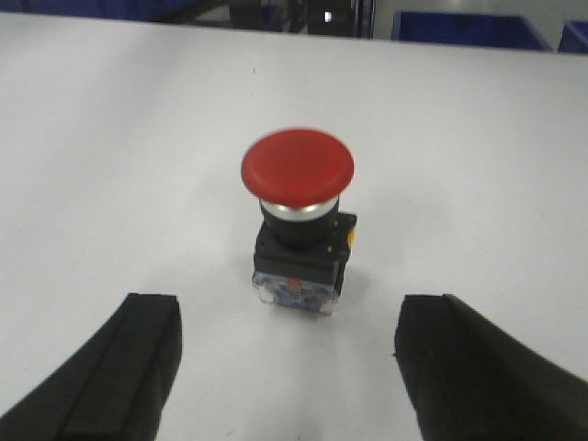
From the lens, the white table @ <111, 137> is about 28 centimeters away.
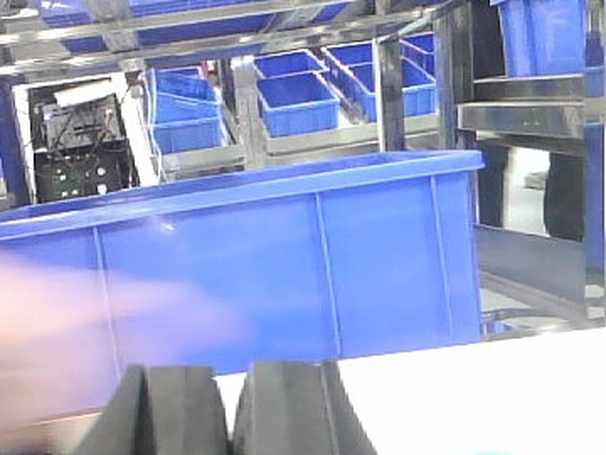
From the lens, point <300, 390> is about 11 centimeters away.
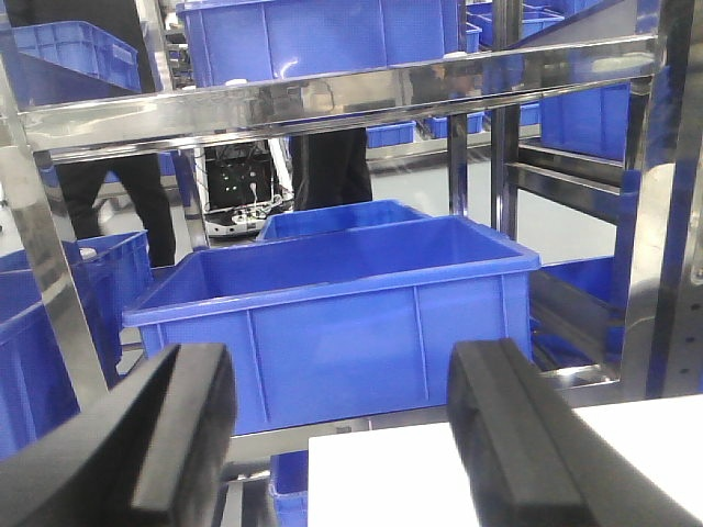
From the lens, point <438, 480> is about 49 centimeters away.
